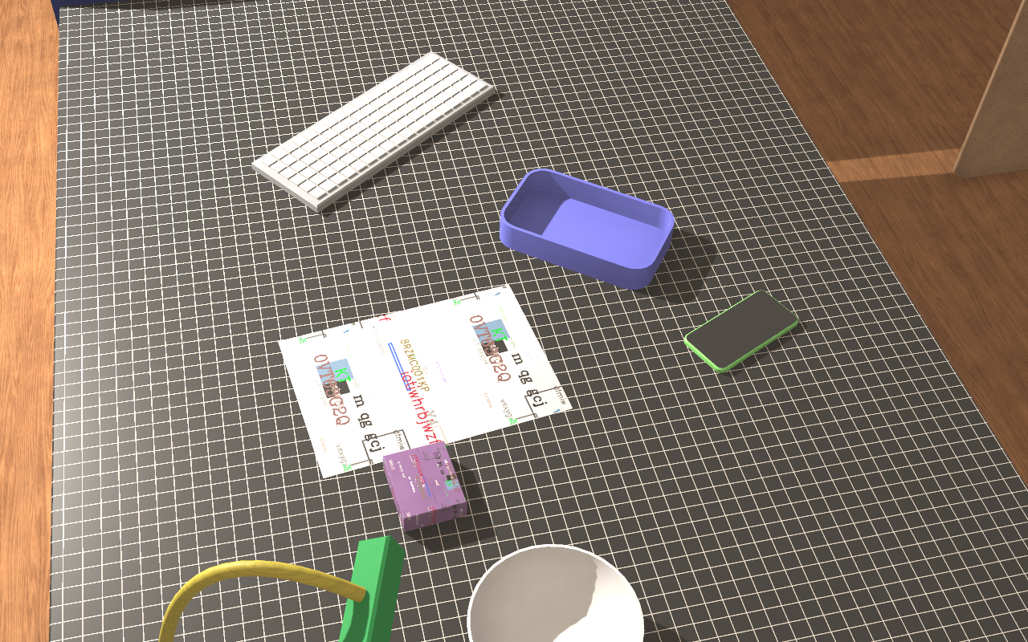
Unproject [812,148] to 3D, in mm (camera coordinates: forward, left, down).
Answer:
(1735, -430, -248)

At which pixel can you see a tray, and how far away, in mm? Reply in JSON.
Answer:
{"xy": [586, 228], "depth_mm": 1599}

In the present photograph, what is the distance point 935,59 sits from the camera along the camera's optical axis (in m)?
2.926

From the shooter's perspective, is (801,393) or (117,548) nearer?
(117,548)

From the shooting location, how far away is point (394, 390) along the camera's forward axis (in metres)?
1.406

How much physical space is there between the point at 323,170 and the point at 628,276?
0.445 m

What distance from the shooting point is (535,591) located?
122.5 centimetres

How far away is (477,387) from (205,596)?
15.32 inches

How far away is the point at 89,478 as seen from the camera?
1.307m

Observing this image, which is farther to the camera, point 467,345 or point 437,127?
point 437,127

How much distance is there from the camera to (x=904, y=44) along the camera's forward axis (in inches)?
116.68

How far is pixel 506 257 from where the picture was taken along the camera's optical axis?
156.1 cm

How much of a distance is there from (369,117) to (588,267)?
0.414 meters

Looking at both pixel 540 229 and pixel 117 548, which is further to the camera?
pixel 540 229

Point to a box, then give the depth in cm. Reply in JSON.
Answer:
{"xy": [424, 485], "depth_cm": 128.7}

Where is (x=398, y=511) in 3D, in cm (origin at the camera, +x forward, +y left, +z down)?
(128.5, 12.3, 20.3)

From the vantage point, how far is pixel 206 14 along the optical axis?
1891mm

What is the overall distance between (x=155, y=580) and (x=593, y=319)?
597 millimetres

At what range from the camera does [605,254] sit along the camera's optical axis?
61.71 inches
